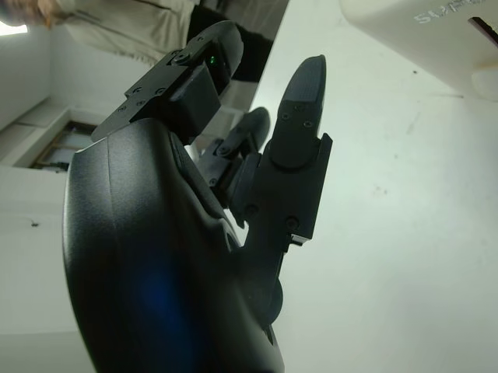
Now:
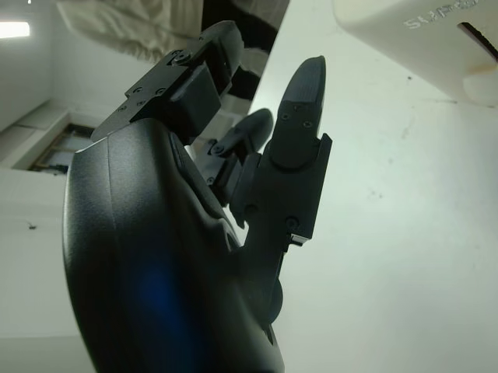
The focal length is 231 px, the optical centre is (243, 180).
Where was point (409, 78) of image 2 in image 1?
[415, 72]
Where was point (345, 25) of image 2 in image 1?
[352, 17]
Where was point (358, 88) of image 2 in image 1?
[362, 83]
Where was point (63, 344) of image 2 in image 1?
[67, 340]
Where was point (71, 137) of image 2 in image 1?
[72, 134]
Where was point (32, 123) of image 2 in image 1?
[32, 121]
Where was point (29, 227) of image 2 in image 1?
[31, 224]
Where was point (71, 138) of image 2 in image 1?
[72, 135]
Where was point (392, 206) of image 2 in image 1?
[397, 202]
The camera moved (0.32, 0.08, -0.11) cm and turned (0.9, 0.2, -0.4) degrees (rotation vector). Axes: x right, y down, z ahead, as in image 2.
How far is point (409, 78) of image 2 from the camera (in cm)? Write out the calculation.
In image 1: (415, 72)
Lens distortion: small
With the camera's turn undone = (415, 72) rotated by (-0.9, -0.2, 0.4) degrees = (413, 78)
Parallax in x = 413 - 409 = 4 px, too small to triangulate
Depth: about 22.2 cm
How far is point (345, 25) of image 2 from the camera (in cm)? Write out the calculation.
In image 1: (352, 17)
Lens distortion: small
With the camera's turn undone = (352, 17) rotated by (-0.9, -0.2, 0.4) degrees = (351, 23)
Parallax in x = 351 - 345 = 6 px, too small to triangulate
Depth: about 12.0 cm
